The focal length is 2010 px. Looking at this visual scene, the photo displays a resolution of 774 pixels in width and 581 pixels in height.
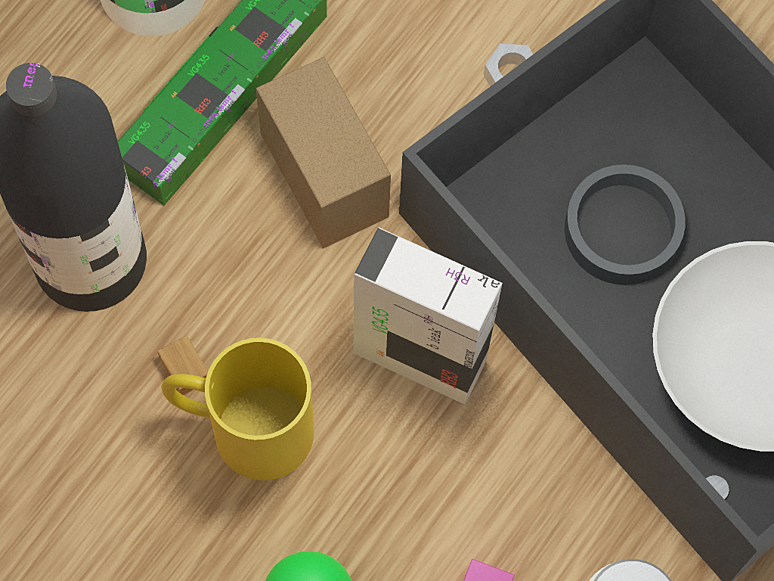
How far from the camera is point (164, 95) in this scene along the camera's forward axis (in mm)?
1569

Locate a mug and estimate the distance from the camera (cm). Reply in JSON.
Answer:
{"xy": [254, 405], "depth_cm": 152.1}

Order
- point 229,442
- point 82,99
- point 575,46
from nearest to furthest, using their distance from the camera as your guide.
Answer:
point 82,99
point 229,442
point 575,46

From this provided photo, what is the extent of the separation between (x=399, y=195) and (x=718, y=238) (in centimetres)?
25.2

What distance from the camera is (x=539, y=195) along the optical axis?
1584 millimetres

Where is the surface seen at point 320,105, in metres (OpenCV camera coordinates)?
(-0.050, -0.139, 1.515)

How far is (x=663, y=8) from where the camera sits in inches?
61.95

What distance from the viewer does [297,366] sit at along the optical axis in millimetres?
1434

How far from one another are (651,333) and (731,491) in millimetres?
135

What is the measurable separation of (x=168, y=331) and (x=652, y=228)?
0.385 metres

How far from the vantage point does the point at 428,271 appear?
1375mm

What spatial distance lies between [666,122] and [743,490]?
0.304 meters

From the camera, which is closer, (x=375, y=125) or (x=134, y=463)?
(x=134, y=463)

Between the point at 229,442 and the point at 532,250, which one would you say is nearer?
the point at 229,442

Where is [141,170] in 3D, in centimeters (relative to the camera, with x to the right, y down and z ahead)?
(-18.9, -9.2, 154.8)

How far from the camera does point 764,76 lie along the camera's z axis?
4.935 ft

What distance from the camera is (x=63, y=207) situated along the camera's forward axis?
4.434ft

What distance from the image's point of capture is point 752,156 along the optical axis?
62.92 inches
